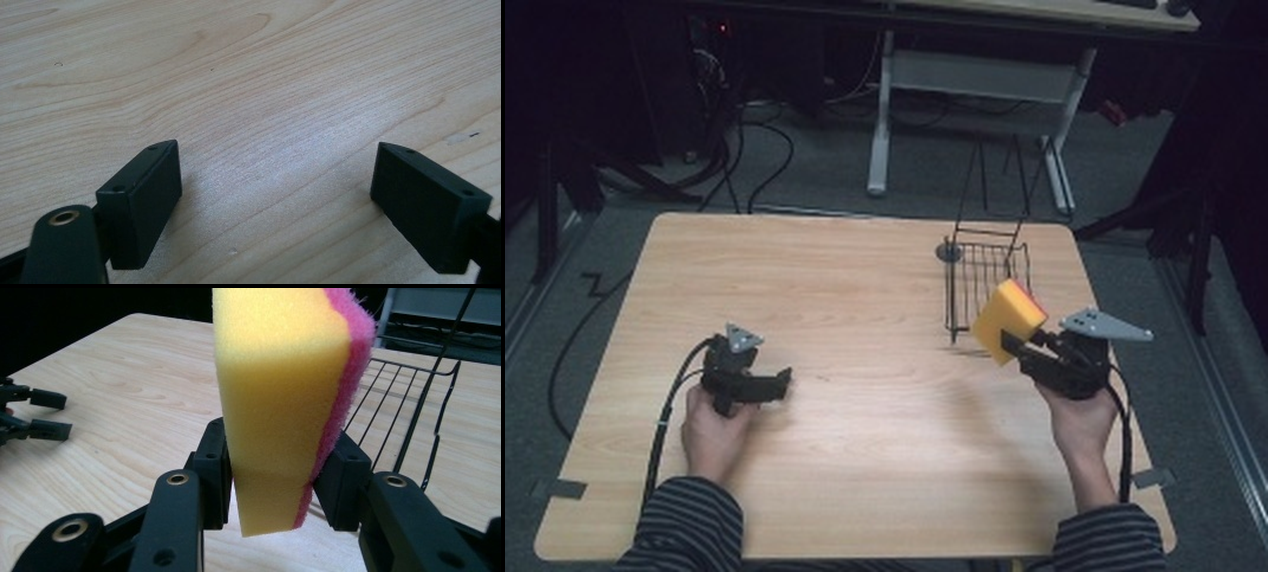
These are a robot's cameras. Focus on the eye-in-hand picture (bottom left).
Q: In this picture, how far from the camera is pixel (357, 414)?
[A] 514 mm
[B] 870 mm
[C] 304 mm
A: C
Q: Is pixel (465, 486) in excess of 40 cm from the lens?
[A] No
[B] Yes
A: A
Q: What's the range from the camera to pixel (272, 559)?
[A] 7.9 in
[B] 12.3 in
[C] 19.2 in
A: A
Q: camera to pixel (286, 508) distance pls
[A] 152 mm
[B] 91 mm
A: B
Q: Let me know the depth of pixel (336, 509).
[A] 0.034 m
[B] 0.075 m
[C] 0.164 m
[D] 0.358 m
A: B
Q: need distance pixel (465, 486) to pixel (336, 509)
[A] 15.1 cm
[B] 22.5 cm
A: B
